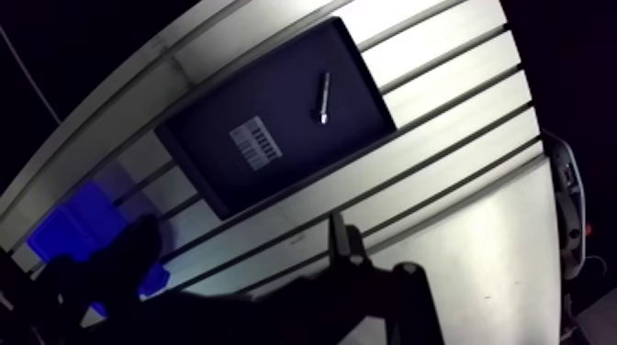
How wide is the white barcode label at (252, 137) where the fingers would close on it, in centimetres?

3.5 cm

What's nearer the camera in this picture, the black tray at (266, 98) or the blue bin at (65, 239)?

the black tray

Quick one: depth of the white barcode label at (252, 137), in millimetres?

358 mm

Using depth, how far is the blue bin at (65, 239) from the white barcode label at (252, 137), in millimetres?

301 mm

